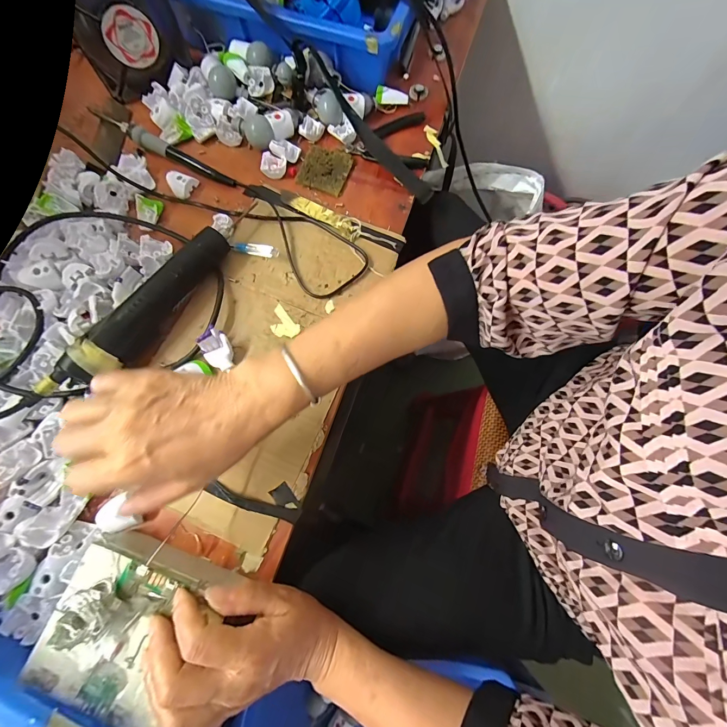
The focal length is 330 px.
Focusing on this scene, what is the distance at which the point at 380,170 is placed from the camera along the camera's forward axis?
426 mm

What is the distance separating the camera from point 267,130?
1.361 feet

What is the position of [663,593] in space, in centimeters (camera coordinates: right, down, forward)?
(16.0, 12.3, 17.7)

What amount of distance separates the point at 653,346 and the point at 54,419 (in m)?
0.48

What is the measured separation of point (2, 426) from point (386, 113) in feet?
1.85

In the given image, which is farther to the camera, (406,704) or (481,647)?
(481,647)

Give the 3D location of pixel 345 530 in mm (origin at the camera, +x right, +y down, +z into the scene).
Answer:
(-22, 208, 415)

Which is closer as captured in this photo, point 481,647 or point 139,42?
point 481,647

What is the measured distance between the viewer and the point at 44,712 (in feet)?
0.70

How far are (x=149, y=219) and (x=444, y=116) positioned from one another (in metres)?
0.41

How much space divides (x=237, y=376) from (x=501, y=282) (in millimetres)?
199

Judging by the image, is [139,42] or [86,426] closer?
[86,426]

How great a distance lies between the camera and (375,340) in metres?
0.25

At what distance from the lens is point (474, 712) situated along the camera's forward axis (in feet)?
0.84

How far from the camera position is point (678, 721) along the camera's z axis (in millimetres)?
156

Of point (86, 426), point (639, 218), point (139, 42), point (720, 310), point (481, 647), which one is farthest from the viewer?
point (139, 42)

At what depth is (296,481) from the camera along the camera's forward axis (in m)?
0.32

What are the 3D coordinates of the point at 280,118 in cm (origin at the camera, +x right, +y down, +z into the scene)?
(-10.4, -30.7, 41.5)

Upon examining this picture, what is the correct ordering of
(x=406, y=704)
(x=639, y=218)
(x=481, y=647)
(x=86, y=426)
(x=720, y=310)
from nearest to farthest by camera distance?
(x=720, y=310) < (x=639, y=218) < (x=86, y=426) < (x=406, y=704) < (x=481, y=647)

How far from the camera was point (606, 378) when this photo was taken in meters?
0.34

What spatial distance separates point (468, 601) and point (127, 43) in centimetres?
75.6

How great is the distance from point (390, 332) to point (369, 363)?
2.9cm

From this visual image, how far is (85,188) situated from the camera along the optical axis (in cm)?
38.9
